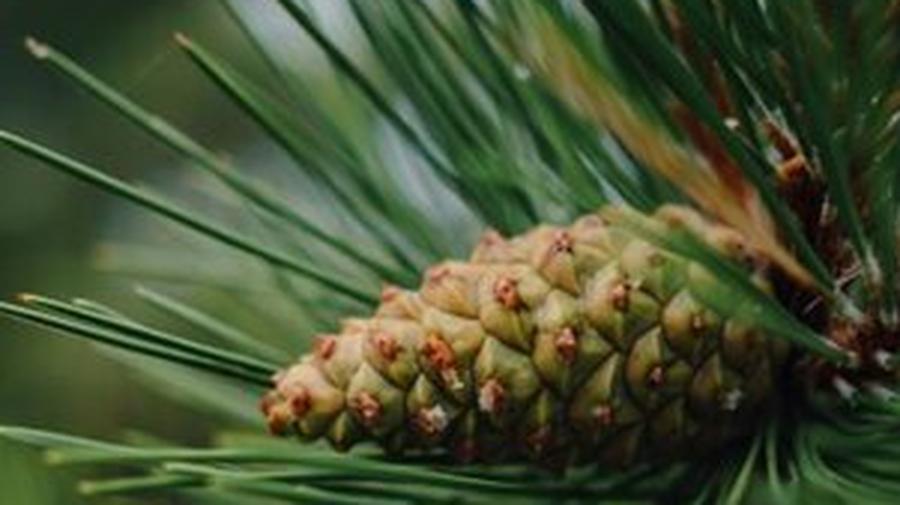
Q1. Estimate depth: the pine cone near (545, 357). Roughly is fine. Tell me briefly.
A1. Roughly 32 cm.

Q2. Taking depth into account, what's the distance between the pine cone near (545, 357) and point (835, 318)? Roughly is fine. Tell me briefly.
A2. Around 4 cm, point to point.

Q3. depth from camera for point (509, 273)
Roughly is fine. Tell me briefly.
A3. The depth is 32 cm.

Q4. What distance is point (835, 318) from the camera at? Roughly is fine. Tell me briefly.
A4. Maybe 33 cm.

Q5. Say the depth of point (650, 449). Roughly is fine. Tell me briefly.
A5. Approximately 34 cm.

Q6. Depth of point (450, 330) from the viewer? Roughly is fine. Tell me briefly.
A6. 32 cm.

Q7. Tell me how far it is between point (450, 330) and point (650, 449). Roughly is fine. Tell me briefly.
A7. It's about 4 cm.

